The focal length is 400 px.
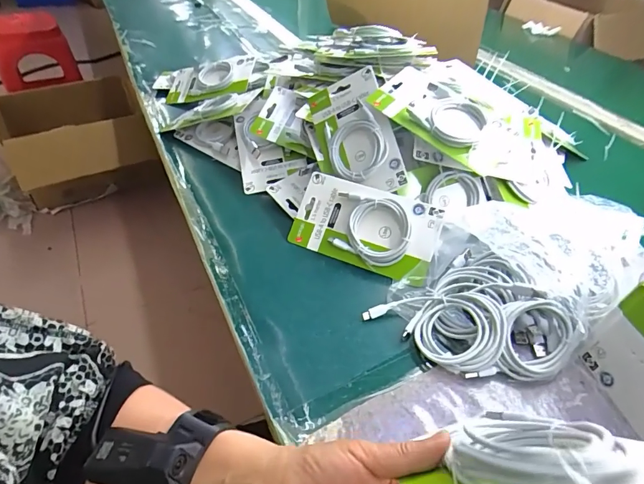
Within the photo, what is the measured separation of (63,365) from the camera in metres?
0.301

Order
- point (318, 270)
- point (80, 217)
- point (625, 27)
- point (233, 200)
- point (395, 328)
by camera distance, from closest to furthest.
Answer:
point (395, 328) < point (318, 270) < point (233, 200) < point (625, 27) < point (80, 217)

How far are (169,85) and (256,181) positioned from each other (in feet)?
1.302

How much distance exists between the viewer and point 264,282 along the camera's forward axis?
0.488m

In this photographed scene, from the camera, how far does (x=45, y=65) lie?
2087mm

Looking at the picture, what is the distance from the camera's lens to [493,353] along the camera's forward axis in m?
0.386

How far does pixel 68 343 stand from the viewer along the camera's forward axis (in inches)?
13.02

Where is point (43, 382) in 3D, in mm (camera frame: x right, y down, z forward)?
(-194, 98, 281)

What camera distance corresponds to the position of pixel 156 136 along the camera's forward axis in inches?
27.44

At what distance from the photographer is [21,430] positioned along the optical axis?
0.833 ft

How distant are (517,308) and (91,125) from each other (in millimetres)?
1681

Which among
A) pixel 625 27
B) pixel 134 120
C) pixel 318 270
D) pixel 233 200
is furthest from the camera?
pixel 134 120

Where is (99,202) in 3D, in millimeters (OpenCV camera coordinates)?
(-962, -171, 1743)

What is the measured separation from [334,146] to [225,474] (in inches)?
15.93

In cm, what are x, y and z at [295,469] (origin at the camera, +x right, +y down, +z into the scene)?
(-1.6, 14.1, 25.0)

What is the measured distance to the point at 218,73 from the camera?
797 millimetres

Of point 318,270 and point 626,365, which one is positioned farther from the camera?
point 318,270

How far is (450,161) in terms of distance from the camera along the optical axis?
509 mm

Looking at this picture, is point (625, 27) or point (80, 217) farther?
point (80, 217)

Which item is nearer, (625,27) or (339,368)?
(339,368)

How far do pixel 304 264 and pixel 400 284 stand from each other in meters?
0.123

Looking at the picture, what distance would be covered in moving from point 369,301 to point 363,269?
0.052 m

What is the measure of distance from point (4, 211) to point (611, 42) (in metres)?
2.259
